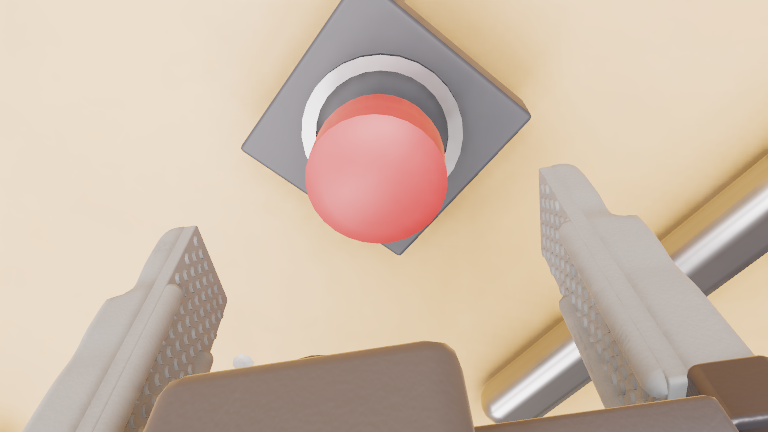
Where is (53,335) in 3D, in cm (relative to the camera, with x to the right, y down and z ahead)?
(-20.6, 7.5, 34.3)

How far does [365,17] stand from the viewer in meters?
0.21

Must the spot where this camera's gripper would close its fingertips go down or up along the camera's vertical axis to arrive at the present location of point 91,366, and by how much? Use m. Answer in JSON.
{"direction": "down", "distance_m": 0.023}

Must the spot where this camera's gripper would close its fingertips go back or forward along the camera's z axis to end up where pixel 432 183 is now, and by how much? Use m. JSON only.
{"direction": "forward", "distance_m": 0.030}

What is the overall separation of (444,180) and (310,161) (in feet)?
0.15

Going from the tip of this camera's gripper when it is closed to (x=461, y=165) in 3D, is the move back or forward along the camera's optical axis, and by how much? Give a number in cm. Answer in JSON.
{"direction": "forward", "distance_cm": 8.1}

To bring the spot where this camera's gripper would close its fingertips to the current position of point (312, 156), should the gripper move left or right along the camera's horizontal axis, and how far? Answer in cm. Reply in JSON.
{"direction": "left", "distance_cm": 2.1}

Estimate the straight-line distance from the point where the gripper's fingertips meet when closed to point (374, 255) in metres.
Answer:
0.15

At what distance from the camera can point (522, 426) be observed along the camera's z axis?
7.0cm

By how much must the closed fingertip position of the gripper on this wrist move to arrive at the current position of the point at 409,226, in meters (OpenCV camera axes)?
(0.012, -0.002, 0.039)

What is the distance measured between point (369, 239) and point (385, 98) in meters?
0.05

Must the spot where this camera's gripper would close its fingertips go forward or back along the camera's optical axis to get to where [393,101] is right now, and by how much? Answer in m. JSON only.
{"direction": "forward", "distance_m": 0.036}

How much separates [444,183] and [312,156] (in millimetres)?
46

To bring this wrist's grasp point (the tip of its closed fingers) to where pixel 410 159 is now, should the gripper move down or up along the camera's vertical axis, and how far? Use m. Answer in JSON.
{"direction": "up", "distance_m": 0.025}

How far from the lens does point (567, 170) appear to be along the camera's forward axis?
142 mm

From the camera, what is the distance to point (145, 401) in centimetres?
11.3

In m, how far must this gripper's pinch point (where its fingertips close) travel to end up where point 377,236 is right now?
0.04

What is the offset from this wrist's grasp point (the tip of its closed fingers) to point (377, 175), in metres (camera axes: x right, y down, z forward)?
(0.001, -0.020, 0.028)

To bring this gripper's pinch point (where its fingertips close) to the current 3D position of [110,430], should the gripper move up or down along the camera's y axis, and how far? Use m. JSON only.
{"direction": "down", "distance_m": 0.031}

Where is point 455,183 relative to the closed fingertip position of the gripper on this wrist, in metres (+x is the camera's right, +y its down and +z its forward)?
(0.035, -0.021, 0.086)
